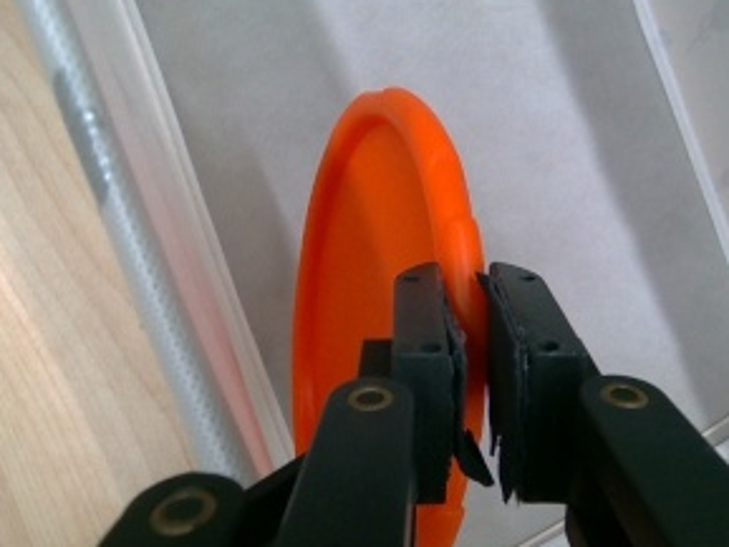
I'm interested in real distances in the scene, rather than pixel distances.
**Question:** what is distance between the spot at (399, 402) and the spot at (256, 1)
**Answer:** about 26 centimeters

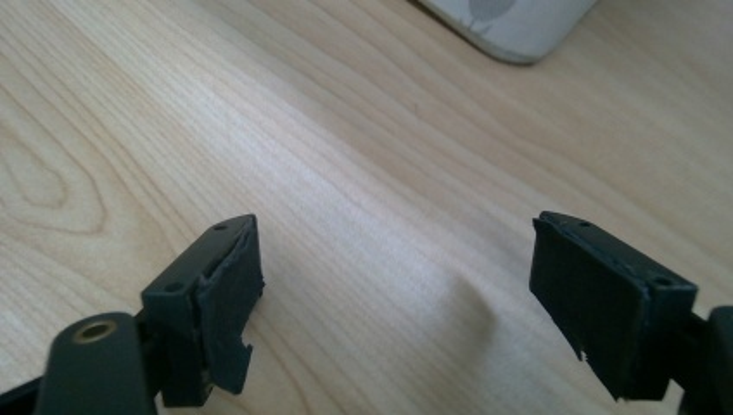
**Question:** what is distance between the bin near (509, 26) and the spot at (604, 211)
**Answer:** about 8 centimeters

